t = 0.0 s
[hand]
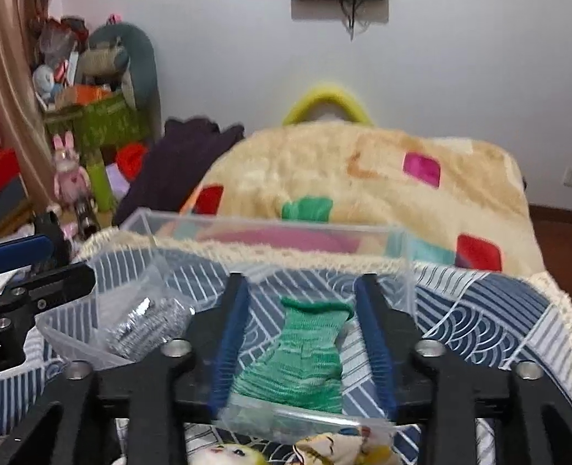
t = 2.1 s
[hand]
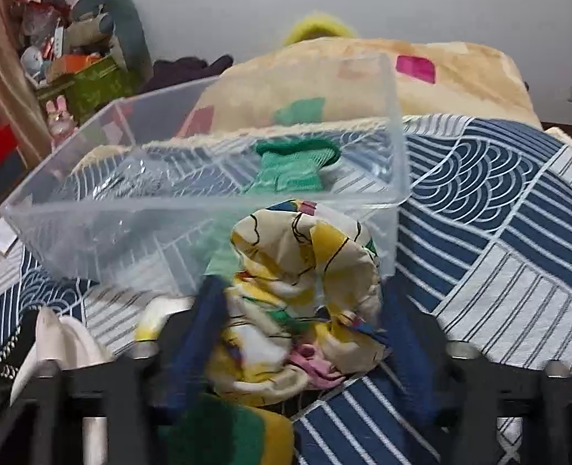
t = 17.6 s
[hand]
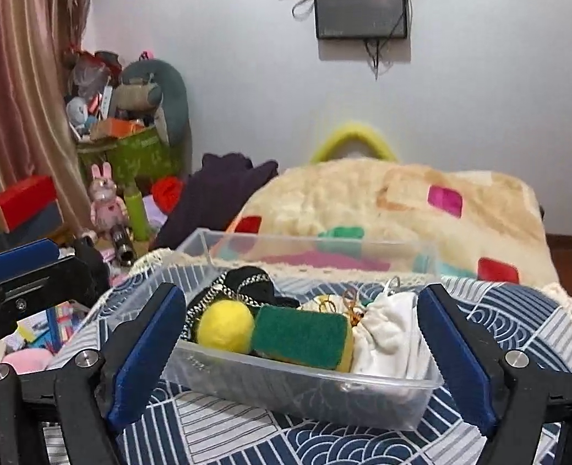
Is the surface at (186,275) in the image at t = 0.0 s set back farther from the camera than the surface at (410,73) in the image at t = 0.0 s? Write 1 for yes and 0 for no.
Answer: 0
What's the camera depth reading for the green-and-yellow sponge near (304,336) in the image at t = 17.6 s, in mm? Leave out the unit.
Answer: 212
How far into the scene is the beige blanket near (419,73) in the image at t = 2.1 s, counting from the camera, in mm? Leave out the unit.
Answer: 589
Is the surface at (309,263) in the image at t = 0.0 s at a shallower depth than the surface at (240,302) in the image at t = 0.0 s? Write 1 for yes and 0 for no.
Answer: 0
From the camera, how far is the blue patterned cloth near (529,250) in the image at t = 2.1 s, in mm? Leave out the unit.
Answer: 141
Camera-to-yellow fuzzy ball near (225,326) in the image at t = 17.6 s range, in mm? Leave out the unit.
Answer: 238
